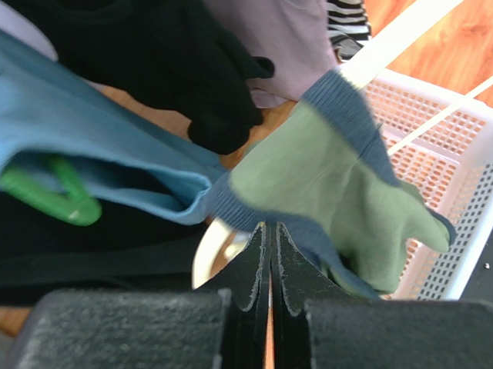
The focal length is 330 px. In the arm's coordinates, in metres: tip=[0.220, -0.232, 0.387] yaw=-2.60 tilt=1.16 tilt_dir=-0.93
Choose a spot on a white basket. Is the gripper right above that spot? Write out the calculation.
White basket: pixel (461, 161)
Spot straight below the gripper: (327, 266)
Gap right in the picture ≈ 0.204 m
Gap up in the picture ≈ 0.153 m
Picture right, in the arm's axes = (cos(yaw), sin(yaw)) = (cos(-2.60), sin(-2.60)) = (-0.857, -0.516)
Picture up, in the arm's axes = (-sin(yaw), cos(yaw)) = (0.516, -0.857)
Move = gap right × picture right + gap up × picture up = 0.204 × (-0.857, -0.516) + 0.153 × (0.516, -0.857) = (-0.096, -0.236) m
Goal = tip + move = (0.220, -0.232) + (-0.096, -0.236) = (0.124, -0.468) m
Length of the move = √((-0.096)² + (-0.236)²) = 0.255 m
Lined up (within 0.02 m)? 0.255 ≥ 0.02, so no
